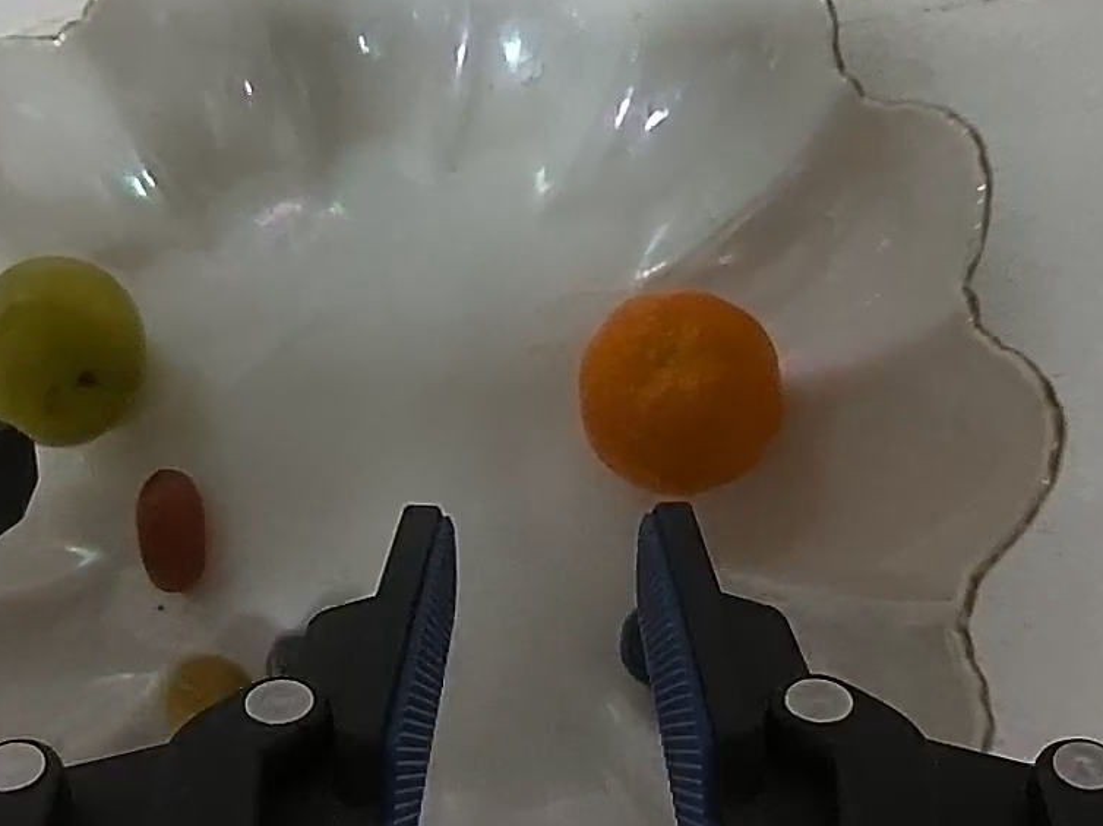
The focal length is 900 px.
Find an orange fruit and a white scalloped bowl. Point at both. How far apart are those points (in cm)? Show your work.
Orange fruit: at (682, 395), depth ≈ 18.1 cm
White scalloped bowl: at (373, 151), depth ≈ 25.2 cm
Offset across the image ≈ 9.8 cm
Depth offset = 25.2 - 18.1 = 7.1 cm
Distance = √(offset across the image² + depth offset²) = √(9.8² + 7.1²) = 12.1 cm
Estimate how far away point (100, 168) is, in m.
0.236
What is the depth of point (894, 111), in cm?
18.3
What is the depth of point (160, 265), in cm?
24.3
